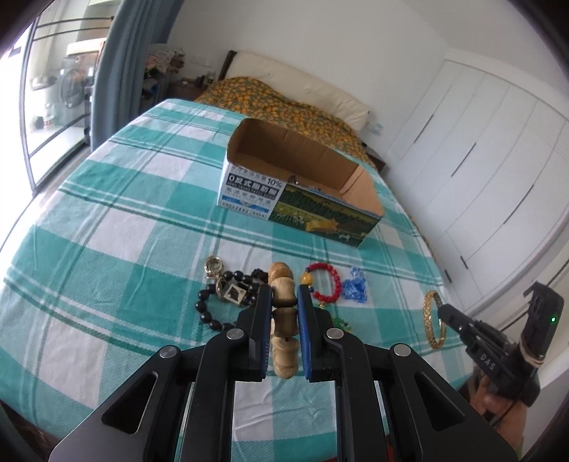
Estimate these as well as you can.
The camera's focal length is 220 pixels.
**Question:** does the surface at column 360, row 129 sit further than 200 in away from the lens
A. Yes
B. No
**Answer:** B

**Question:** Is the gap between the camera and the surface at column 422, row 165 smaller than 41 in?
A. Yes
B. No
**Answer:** B

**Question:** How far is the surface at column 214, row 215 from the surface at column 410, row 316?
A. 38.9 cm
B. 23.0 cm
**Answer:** A

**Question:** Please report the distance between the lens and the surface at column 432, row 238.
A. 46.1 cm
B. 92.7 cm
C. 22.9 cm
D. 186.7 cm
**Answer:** D

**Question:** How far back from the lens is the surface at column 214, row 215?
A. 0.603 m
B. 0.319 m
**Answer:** B

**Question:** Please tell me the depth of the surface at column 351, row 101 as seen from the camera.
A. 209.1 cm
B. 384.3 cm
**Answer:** A

